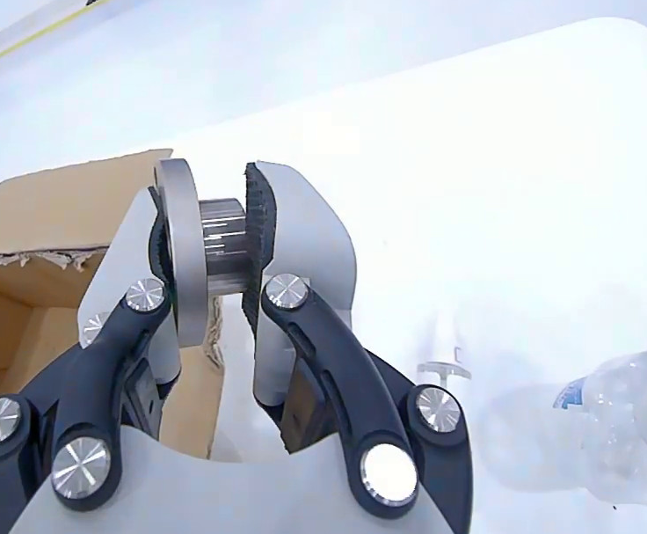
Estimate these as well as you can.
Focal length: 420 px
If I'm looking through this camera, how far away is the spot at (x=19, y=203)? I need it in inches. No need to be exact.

About 17 inches.

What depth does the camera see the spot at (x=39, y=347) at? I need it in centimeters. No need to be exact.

About 53 centimeters.

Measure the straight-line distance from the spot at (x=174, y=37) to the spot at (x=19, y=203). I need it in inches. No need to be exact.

About 78 inches.

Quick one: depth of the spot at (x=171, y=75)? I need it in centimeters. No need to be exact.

About 184 centimeters.

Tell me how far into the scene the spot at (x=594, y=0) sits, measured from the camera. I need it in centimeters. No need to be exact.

About 127 centimeters.

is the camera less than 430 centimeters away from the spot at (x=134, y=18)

Yes.

